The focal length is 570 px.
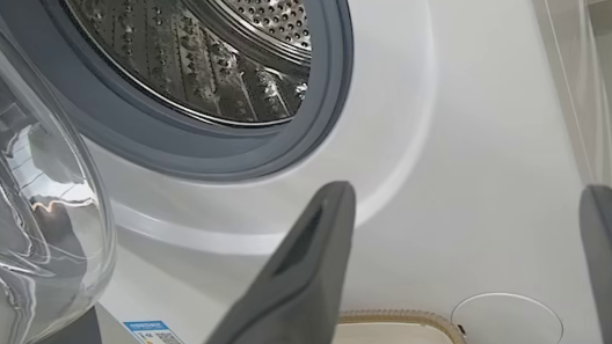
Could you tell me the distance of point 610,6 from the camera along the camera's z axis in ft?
3.029

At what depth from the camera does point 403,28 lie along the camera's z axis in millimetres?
383

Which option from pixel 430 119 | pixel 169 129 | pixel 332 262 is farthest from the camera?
pixel 169 129

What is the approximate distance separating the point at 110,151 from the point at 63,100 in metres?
0.060

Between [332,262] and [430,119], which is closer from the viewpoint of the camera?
[332,262]

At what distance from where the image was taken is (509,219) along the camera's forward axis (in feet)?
1.429

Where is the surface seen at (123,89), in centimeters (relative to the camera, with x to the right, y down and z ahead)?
(-16.7, -7.9, 58.7)

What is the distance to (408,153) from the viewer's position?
0.440 m

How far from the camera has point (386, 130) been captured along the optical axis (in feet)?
1.466

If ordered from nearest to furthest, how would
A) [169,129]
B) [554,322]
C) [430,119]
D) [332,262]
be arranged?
[332,262] < [430,119] < [554,322] < [169,129]

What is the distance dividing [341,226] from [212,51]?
0.622 metres

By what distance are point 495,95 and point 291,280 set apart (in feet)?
1.041

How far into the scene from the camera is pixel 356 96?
1.443 feet

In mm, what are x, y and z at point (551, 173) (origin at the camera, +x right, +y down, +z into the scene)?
(174, 3, 393)

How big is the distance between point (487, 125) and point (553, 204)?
84 mm

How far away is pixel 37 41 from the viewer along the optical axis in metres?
0.531

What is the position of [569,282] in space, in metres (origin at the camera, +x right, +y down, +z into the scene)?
(0.215, 0.094, 0.455)

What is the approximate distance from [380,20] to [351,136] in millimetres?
111

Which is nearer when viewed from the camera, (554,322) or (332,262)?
(332,262)

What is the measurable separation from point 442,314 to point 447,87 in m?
0.249

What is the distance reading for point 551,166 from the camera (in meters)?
0.389

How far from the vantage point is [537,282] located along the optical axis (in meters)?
0.469
